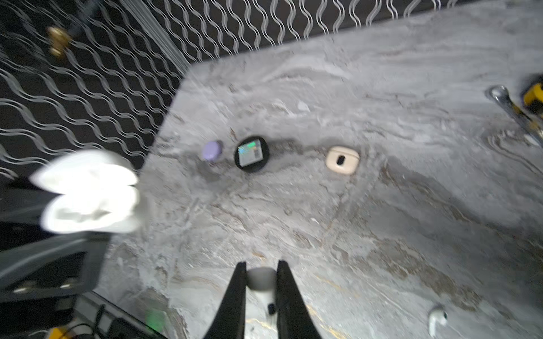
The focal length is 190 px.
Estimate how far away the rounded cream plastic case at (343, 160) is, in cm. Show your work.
Physical size ≈ 5.4 cm
Edge pixels: (327, 155), (357, 165)
Apparent size = √((357 − 327)² + (165 − 155)²) = 32 px
Distance from the camera = focal length × physical size / apparent size = 190 × 5.4 / 32 = 32.1 cm
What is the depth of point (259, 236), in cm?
36.5
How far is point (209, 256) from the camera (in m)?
0.384
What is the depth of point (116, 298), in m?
0.423
